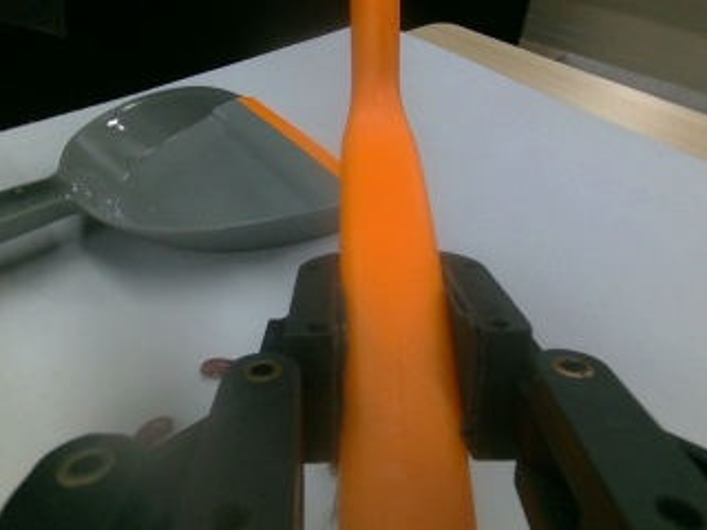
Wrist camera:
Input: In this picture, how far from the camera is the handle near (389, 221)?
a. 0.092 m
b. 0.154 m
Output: a
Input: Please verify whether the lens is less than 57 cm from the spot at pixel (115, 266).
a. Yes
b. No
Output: a
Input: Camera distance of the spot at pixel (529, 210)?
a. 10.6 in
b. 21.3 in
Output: a
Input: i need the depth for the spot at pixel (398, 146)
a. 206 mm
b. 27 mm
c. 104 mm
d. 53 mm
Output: c
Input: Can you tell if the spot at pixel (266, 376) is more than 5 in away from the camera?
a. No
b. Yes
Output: a
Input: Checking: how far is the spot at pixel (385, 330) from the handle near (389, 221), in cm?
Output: 2.1 cm
